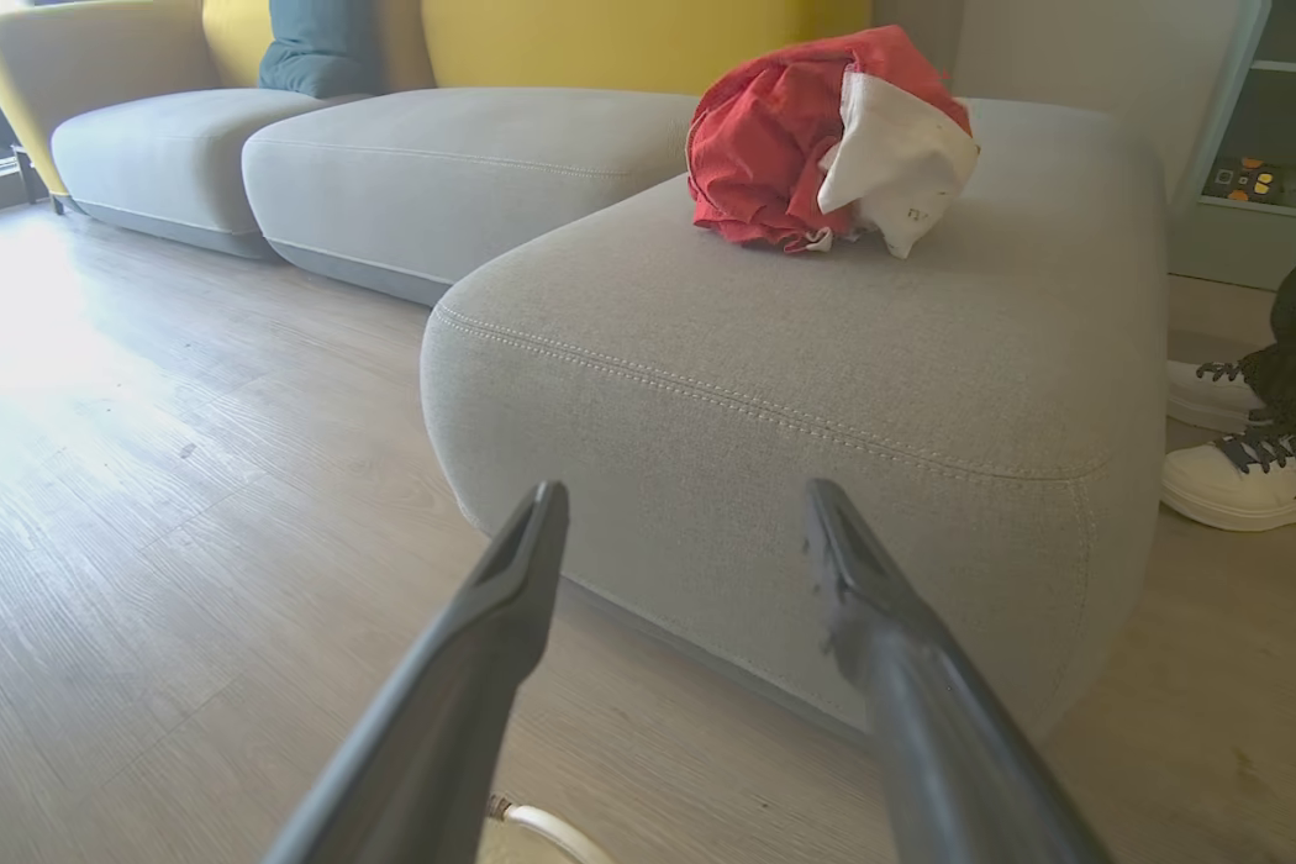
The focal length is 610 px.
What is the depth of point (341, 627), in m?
0.649
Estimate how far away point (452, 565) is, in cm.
71.6
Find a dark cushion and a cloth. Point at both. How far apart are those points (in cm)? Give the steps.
Dark cushion: at (319, 63), depth ≈ 151.1 cm
Cloth: at (834, 149), depth ≈ 40.7 cm
Offset in the image plane ≈ 130.3 cm
Depth offset = 151.1 − 40.7 = 110.4 cm
Distance = √(offset in the image plane² + depth offset²) = √(130.3² + 110.4²) = 170.8 cm
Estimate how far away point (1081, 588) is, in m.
0.318
